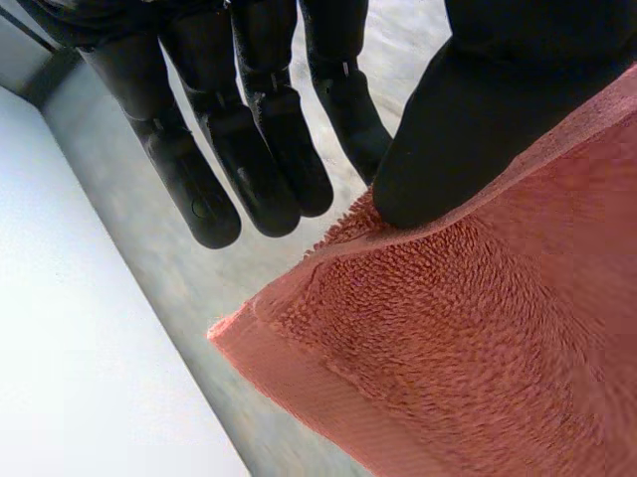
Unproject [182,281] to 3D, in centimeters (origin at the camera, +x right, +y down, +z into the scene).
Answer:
(-25.8, 7.5, 73.5)

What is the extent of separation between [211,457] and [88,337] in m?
0.242

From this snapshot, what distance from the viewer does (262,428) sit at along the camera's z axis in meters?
0.576

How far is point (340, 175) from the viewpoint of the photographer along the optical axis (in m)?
0.669

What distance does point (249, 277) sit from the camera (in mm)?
675

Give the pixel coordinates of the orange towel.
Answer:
(477, 348)

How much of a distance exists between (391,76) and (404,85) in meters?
0.037

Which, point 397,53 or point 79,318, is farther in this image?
point 397,53

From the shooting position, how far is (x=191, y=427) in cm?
55.7

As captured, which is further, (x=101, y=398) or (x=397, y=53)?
(x=397, y=53)

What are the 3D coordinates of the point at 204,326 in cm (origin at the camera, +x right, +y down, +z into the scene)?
(-20.0, 14.8, 67.9)

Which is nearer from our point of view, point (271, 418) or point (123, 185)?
point (271, 418)

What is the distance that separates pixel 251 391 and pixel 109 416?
20.1 cm

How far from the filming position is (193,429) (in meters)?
0.556

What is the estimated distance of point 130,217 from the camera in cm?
84.6

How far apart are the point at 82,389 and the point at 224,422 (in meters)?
0.219

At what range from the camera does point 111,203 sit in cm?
87.6

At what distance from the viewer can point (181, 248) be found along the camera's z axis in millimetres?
762
